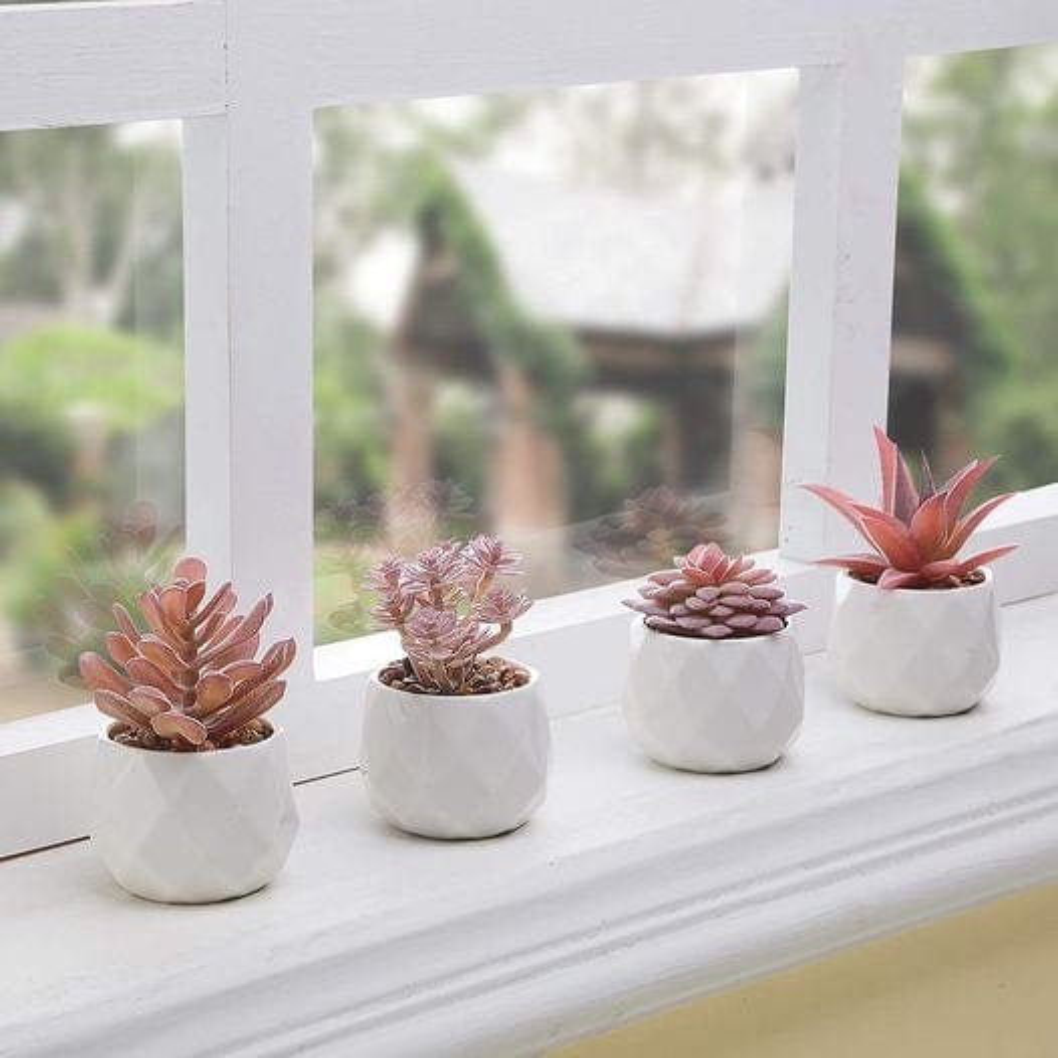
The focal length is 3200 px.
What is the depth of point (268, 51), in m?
1.29
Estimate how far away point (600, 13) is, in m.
1.37
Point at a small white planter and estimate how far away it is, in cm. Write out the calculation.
Position in the image: (194, 819)
Endpoints: (93, 821), (296, 815)
Apparent size = √((296 - 93)² + (821 - 815)²) = 203 px
Physical size ≈ 8.0 cm
Distance from the camera = focal length · physical size / apparent size = 3200 · 8.0 / 203 = 126.1 cm
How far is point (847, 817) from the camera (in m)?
1.37
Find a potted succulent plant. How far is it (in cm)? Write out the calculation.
Position in the image: (190, 747)
Endpoints: (186, 558), (198, 900)
Apparent size = √((198 - 186)² + (900 - 558)²) = 342 px
Physical size ≈ 13.5 cm
Distance from the camera = focal length · physical size / apparent size = 3200 · 13.5 / 342 = 126.3 cm
